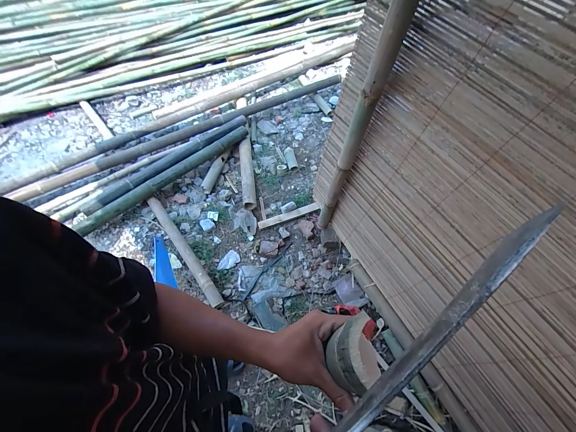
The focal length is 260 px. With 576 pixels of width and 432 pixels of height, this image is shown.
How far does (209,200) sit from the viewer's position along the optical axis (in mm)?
1759

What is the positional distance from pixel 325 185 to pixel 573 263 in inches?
38.34

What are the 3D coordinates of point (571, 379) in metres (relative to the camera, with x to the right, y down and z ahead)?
(0.836, 0.481, 0.771)

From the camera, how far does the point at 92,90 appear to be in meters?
2.164

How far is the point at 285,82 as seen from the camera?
2.464 meters

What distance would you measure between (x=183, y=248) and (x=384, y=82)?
4.221 feet

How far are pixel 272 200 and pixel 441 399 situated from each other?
4.429ft

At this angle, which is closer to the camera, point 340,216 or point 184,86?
point 340,216

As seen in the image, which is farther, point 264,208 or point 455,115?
point 264,208

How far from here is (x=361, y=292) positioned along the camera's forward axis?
146.0 cm

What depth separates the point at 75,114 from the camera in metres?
2.084

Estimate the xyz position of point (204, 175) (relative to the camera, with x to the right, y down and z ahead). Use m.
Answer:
(-0.606, -0.294, 1.886)

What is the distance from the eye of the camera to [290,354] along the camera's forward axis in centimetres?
31.7

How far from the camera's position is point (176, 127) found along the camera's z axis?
6.467 ft

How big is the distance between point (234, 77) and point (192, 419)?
2.772m

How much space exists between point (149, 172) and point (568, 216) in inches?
76.43

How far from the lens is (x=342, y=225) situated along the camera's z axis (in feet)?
4.875

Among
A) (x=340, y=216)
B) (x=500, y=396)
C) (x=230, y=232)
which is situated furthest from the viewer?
(x=230, y=232)

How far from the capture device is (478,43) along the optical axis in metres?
0.612

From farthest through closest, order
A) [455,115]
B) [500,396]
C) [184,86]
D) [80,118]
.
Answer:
[184,86] > [80,118] > [500,396] > [455,115]

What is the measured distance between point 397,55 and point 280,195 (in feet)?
3.797

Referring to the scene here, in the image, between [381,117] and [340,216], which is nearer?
[381,117]

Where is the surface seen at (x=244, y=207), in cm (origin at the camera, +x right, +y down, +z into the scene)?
(-28.1, -5.7, 166.9)
